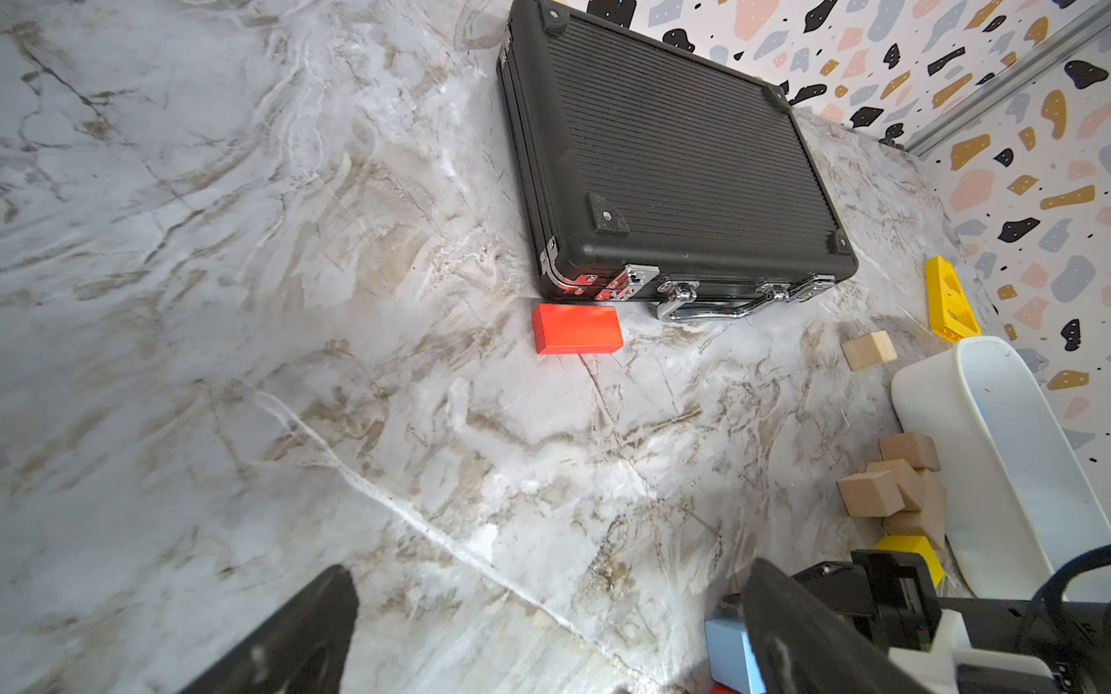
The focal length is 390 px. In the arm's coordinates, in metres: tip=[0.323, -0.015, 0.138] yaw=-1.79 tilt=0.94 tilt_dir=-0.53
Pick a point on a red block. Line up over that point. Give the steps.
Red block: at (573, 328)
Going straight down, the gripper lands at: (454, 560)
Offset right in the image ≈ 0.064 m
Offset up in the image ≈ 0.131 m
Image right, in the arm's axes = (cos(yaw), sin(yaw)) = (cos(-1.79), sin(-1.79)) = (-0.217, -0.976)
Image up, in the arm's axes = (-sin(yaw), cos(yaw)) = (0.976, -0.217)
Move = offset right · image right + offset up · image up = 0.064 · (-0.217, -0.976) + 0.131 · (0.976, -0.217) = (0.114, -0.091) m
Target = tip + move = (0.323, -0.015) + (0.114, -0.091) = (0.437, -0.106) m
Distance to move = √(0.114² + (-0.091)²) = 0.146 m
Lined up to begin with (within 0.02 m)? 0.146 ≥ 0.02, so no
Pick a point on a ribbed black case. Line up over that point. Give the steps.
Ribbed black case: at (665, 167)
Going straight down, the gripper lands at: (454, 560)
Offset right in the image ≈ 0.115 m
Offset up in the image ≈ 0.239 m
Image right, in the arm's axes = (cos(yaw), sin(yaw)) = (cos(-1.79), sin(-1.79)) = (-0.217, -0.976)
Image up, in the arm's axes = (-sin(yaw), cos(yaw)) = (0.976, -0.217)
Move = offset right · image right + offset up · image up = 0.115 · (-0.217, -0.976) + 0.239 · (0.976, -0.217) = (0.208, -0.164) m
Target = tip + move = (0.323, -0.015) + (0.208, -0.164) = (0.531, -0.179) m
Distance to move = √(0.208² + (-0.164)²) = 0.265 m
Lined up to begin with (within 0.02 m)? 0.265 ≥ 0.02, so no
